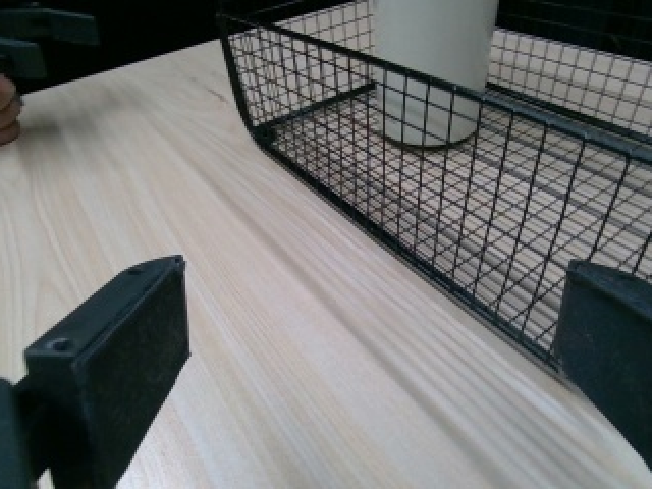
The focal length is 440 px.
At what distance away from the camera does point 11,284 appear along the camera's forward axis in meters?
0.262

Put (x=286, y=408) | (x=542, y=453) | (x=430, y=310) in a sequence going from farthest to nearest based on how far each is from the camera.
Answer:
(x=430, y=310), (x=286, y=408), (x=542, y=453)

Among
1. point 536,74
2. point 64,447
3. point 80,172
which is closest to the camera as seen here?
point 64,447

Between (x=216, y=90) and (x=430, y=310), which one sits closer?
(x=430, y=310)

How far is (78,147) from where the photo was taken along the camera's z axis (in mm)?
392

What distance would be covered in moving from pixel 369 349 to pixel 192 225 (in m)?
0.151

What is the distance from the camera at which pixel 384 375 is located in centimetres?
19.4

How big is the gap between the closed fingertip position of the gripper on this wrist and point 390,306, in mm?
116

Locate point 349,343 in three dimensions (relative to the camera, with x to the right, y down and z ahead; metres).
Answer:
(0.011, 0.047, 0.209)

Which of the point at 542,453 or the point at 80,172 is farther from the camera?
the point at 80,172

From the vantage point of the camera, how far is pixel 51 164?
37.4 cm

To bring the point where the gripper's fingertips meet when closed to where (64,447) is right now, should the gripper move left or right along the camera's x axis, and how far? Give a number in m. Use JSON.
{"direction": "left", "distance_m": 0.046}

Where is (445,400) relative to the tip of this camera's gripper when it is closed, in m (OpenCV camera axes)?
(0.040, 0.058, 0.070)

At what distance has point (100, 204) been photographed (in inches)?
12.58

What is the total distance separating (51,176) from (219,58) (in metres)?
0.268

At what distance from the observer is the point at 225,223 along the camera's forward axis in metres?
0.289

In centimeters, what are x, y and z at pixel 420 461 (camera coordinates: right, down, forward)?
(3.6, 8.2, 16.6)

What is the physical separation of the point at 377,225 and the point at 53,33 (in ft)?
1.180

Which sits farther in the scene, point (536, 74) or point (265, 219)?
point (536, 74)

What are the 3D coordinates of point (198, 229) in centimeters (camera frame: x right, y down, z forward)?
(-8.2, -1.0, 28.7)

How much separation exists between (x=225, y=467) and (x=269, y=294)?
0.294ft

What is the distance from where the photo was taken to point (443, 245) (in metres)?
0.252

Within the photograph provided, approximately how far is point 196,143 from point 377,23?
179 mm

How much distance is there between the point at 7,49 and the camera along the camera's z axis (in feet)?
1.038

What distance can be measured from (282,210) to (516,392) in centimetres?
17.6

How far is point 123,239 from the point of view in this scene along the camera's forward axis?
28.7 centimetres

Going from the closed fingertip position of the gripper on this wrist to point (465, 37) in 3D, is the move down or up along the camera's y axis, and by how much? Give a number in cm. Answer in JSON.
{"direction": "up", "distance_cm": 13.4}
